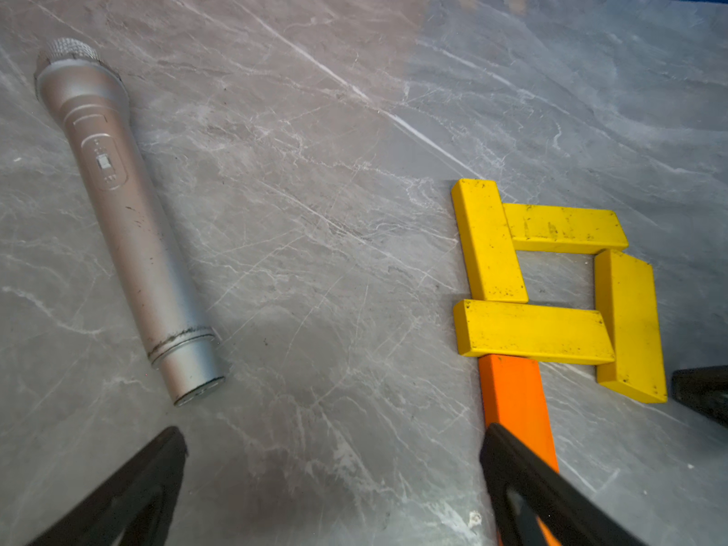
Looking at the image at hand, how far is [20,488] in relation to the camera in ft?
0.41

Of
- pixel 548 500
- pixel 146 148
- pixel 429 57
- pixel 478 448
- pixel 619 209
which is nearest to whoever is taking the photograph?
pixel 548 500

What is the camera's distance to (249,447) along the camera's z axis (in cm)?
15.2

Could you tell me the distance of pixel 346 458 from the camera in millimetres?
159

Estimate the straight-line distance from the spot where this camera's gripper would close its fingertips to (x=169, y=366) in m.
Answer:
0.09

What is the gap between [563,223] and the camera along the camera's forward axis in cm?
23.5

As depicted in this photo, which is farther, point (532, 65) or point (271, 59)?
point (532, 65)

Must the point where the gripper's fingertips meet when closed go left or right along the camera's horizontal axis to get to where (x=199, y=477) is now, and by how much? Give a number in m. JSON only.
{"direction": "left", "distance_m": 0.071}

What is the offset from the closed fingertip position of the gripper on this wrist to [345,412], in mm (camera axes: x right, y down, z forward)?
(-2, 22, 72)

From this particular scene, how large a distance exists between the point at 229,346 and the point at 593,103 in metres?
0.40

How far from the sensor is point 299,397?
16.6cm

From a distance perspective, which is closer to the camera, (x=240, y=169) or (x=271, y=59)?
(x=240, y=169)

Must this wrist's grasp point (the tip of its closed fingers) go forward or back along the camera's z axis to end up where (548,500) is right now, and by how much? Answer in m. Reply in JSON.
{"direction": "back", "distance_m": 0.021}

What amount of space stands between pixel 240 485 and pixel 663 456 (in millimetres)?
236

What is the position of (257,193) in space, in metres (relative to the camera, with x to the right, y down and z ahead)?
(-0.077, -0.053, 0.212)

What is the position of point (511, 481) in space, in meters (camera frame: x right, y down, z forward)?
(0.039, 0.053, 0.088)

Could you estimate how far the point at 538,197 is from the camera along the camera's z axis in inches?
10.35

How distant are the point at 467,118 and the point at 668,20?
399 millimetres

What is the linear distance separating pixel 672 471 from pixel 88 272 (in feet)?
1.16

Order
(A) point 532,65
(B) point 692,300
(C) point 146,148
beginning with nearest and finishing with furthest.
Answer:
(C) point 146,148, (B) point 692,300, (A) point 532,65

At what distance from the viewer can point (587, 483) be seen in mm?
180

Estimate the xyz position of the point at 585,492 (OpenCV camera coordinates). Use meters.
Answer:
(0.117, 0.110, 0.178)

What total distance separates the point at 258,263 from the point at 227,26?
0.24 metres

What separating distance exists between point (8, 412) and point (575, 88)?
50.6 centimetres

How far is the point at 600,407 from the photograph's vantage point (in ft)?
0.66

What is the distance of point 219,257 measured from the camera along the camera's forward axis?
0.617 feet
